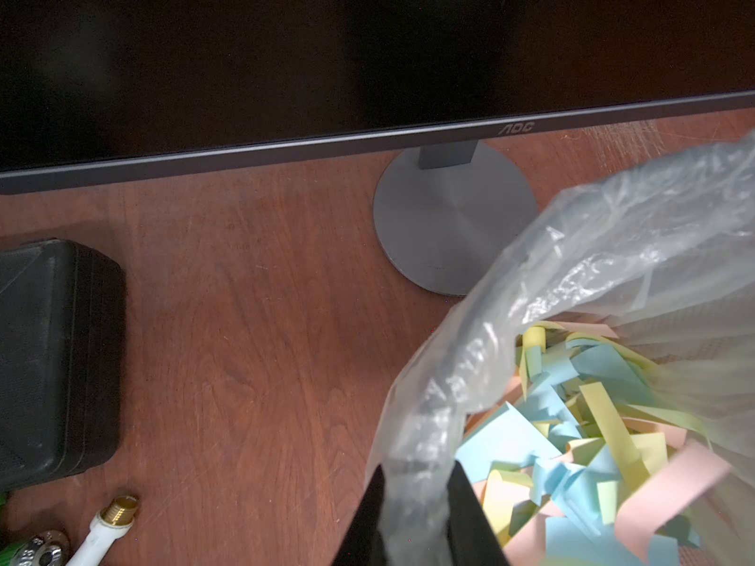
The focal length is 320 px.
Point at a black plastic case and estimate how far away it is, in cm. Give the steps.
Location: (48, 287)
Endpoints: (49, 240), (49, 480)
Size in the image = 480 − 240 = 240 px
Physical size ≈ 17.6 cm
Distance = focal length × physical size ÷ size in the image = 320 × 17.6 ÷ 240 = 23.5 cm
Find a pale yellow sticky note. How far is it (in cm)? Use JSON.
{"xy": [627, 456], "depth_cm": 16.5}
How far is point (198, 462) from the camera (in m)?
0.288
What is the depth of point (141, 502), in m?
0.277
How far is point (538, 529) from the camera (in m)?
0.168
